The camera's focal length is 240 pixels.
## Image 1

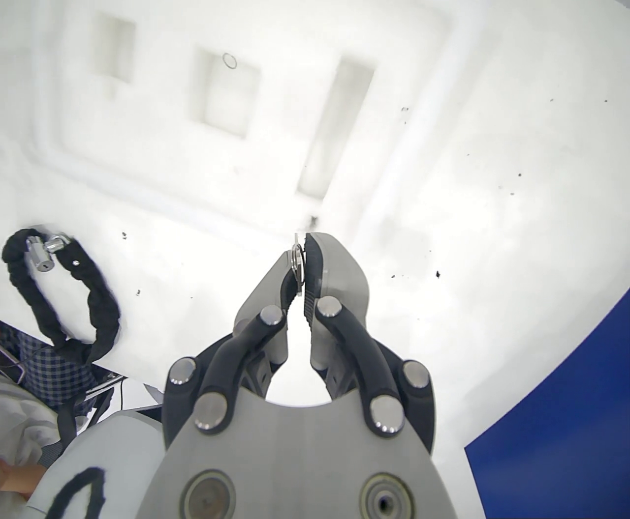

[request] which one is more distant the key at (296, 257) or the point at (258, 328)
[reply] Checking the key at (296, 257) against the point at (258, 328), the farther from the camera turns out to be the key at (296, 257).
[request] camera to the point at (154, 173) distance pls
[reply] The photo places the point at (154, 173) at a depth of 199 millimeters.
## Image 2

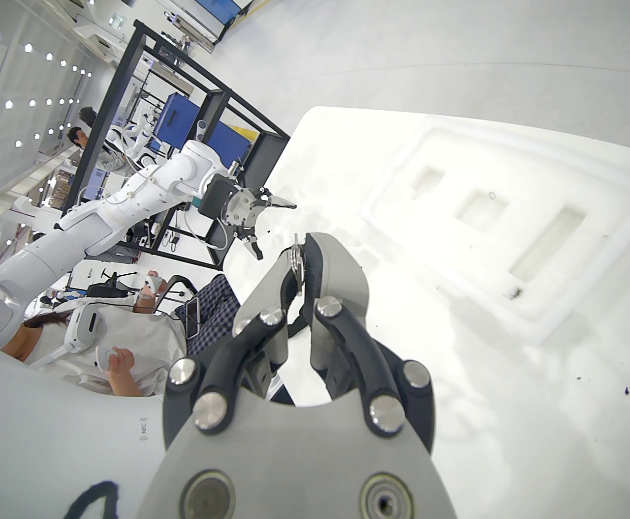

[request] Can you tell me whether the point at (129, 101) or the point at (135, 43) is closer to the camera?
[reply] Between the point at (129, 101) and the point at (135, 43), the one that comes first in depth is the point at (135, 43).
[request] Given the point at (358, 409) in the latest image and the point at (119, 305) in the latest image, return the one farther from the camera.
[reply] Of the pair the point at (358, 409) in the latest image and the point at (119, 305) in the latest image, the one farther out is the point at (119, 305) in the latest image.
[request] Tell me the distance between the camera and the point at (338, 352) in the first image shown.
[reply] Looking through the camera, the point at (338, 352) in the first image shown is about 78 millimeters away.
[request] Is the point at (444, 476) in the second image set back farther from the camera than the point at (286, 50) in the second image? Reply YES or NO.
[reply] NO
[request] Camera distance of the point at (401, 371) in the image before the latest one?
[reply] The camera depth at the point at (401, 371) in the image before the latest one is 71 millimeters.
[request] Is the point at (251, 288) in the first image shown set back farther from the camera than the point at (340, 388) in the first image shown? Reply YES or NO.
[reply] YES
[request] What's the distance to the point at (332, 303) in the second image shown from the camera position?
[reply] The point at (332, 303) in the second image shown has a depth from the camera of 87 millimeters.
